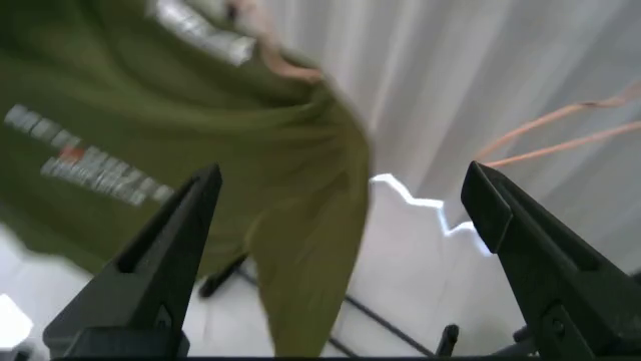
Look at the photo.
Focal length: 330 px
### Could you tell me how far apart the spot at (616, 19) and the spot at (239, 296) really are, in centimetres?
They're about 123.6 centimetres apart.

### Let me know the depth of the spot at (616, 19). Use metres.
Approximately 0.723 metres.

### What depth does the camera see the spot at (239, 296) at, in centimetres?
Somewhere near 105.0 centimetres.

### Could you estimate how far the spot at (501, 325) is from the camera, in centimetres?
Roughly 108.6 centimetres.

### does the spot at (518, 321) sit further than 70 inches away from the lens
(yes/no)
no

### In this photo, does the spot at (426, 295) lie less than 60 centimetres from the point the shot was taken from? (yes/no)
no

